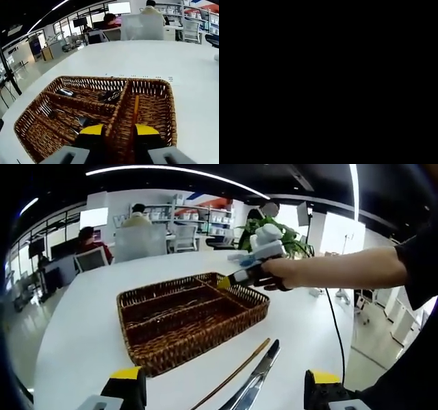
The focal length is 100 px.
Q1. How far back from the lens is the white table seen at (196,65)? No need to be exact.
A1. 0.3 m

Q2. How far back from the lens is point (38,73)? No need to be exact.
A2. 3.0 m

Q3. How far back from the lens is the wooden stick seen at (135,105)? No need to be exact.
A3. 0.2 m

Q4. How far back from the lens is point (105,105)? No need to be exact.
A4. 0.2 m

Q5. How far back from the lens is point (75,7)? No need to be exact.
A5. 3.8 m

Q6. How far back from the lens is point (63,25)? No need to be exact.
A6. 4.7 m

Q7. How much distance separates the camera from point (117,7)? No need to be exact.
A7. 2.1 m

